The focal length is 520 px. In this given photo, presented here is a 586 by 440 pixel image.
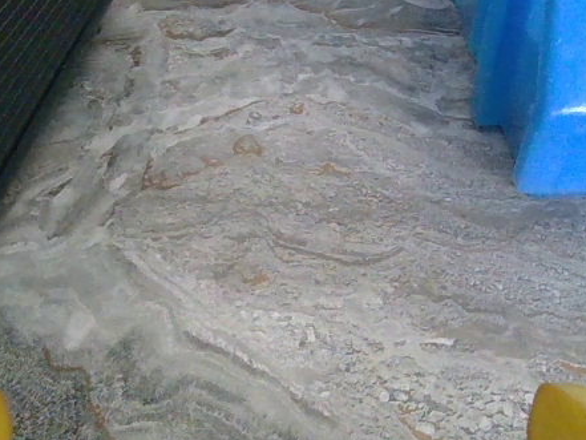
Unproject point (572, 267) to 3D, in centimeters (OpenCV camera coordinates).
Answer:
(9.5, 1.6, 18.4)

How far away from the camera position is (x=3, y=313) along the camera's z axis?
0.189 m

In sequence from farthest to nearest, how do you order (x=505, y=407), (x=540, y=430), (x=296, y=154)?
(x=296, y=154), (x=505, y=407), (x=540, y=430)

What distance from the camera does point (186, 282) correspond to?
0.192 metres

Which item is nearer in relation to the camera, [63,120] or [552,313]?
[552,313]

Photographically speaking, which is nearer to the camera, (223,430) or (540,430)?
(540,430)

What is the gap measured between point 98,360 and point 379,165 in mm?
135

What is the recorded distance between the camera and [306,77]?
27.3 cm

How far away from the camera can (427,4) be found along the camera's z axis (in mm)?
311

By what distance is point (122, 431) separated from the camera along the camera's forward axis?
15.7 cm

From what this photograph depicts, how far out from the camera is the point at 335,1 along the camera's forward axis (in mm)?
325

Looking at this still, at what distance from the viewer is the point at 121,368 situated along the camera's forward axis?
0.171 m

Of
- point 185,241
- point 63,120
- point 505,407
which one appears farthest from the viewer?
point 63,120

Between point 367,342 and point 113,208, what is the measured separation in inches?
4.80

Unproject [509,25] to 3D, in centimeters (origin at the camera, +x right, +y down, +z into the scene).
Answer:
(7.8, -7.0, 19.3)

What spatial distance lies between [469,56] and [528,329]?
15.7cm

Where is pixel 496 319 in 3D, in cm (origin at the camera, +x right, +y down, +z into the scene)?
(6.6, 3.2, 17.3)

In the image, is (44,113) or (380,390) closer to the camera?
(380,390)

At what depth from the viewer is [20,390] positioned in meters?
0.168

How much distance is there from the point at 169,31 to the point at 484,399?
0.271m

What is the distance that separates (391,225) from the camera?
0.666 feet

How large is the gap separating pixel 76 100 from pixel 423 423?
0.774ft

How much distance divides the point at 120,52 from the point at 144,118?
0.242 feet
